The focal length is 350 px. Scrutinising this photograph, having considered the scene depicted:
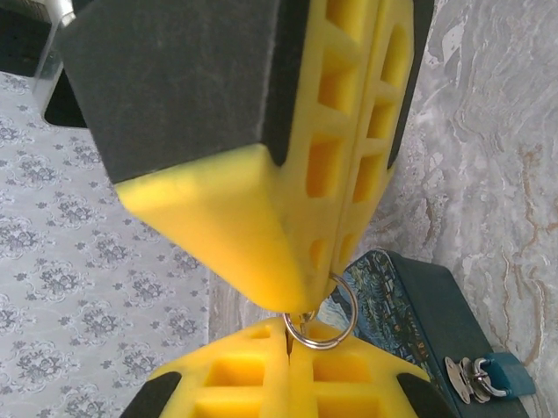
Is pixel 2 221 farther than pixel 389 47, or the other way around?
pixel 2 221

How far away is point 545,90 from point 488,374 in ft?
0.623

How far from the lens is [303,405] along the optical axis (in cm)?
5.4

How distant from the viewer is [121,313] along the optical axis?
54.5 cm

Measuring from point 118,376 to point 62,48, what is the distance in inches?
21.90

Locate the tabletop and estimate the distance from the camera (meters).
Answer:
(489,128), 0.256 meters

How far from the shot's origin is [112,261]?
1.873ft

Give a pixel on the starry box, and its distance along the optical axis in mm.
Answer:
(411, 305), 197 mm

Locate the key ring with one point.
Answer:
(333,313)

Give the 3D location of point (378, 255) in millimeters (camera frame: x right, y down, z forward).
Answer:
(65, 30, 224)

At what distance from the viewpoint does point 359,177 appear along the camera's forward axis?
0.070 metres

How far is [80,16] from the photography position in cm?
5.9

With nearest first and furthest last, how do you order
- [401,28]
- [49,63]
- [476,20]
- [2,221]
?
1. [401,28]
2. [49,63]
3. [476,20]
4. [2,221]

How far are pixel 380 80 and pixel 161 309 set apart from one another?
1.945 feet

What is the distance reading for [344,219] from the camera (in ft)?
0.213

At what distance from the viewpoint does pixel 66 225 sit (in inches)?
21.87

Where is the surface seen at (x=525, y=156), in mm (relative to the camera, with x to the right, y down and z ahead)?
(169, -36, 231)

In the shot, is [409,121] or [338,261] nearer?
[338,261]

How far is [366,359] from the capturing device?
6.8 cm

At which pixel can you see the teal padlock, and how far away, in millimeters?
[502,374], 194 millimeters

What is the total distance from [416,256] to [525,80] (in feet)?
0.499
